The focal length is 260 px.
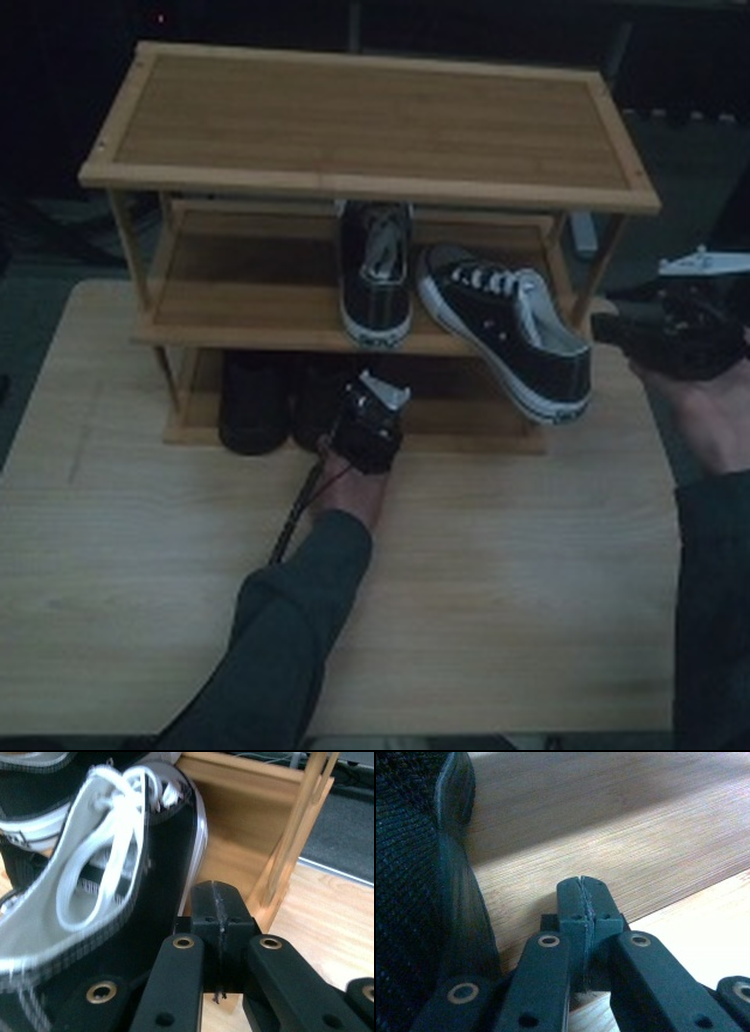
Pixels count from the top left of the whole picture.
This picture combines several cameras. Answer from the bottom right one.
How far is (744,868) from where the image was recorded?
130 mm

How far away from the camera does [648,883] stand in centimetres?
12.4

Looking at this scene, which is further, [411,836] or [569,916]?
[411,836]

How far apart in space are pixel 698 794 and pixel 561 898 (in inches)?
4.97

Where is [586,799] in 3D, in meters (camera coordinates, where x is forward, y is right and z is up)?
(0.157, 0.014, 0.056)

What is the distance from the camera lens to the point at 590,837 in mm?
140

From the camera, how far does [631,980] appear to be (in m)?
0.06

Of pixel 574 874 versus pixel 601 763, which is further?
pixel 601 763

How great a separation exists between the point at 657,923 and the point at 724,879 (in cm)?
4.3

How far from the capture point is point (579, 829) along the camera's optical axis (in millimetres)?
144

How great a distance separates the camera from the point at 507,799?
15.7cm

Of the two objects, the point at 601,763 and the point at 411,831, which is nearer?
the point at 411,831

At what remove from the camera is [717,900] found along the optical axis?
0.12 m

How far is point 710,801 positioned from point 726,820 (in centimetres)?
1.7

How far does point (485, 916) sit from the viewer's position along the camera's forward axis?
11.2cm

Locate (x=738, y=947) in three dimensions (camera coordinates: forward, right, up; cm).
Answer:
(11.1, 7.4, -2.4)
